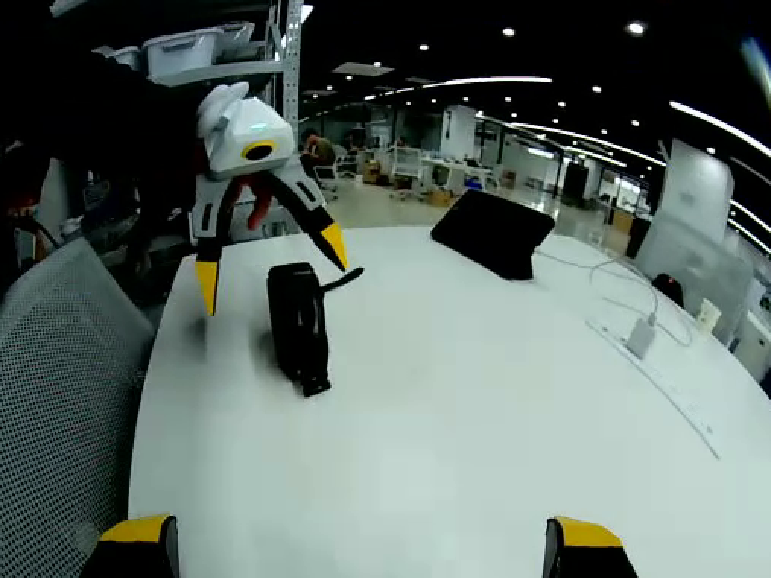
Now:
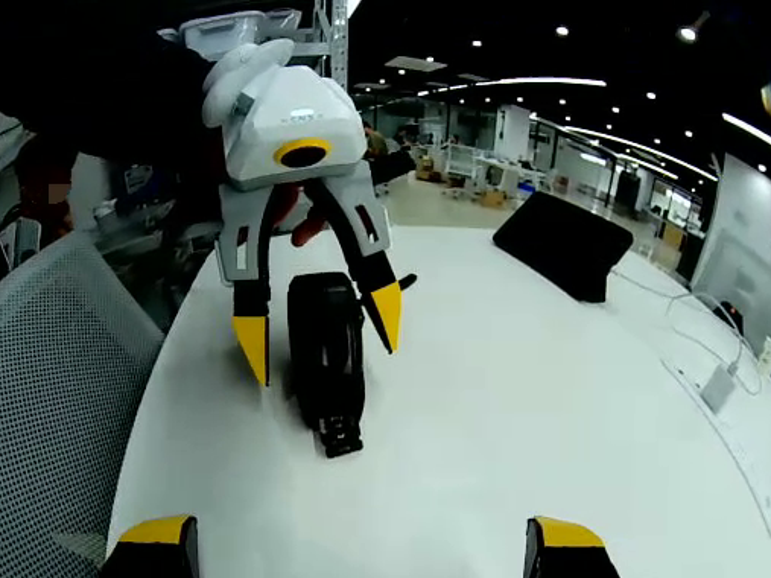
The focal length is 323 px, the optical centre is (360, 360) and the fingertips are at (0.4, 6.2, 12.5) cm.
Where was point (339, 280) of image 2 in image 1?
[305, 267]
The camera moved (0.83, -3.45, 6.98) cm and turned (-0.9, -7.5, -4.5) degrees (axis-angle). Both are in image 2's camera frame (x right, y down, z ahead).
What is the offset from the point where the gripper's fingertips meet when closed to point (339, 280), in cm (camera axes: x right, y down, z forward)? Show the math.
Same point in image 1: (305, 267)
Lens distortion: too large to triangulate
Estimated depth ≈ 19.9 cm
Right of the camera = (x − centre x) × depth ÷ focal length = (339 − 360) × 19.9 ÷ 323 = -1.3 cm
Down from the camera = (y − centre y) × depth ÷ focal length = (280 − 360) × 19.9 ÷ 323 = -4.9 cm
Offset = (right, down, depth) − fingertips = (-1.3, -4.9, 19.9) − (0.4, 6.2, 12.5) = (-1.7, -11.1, 7.4) cm
Between the fingers? no
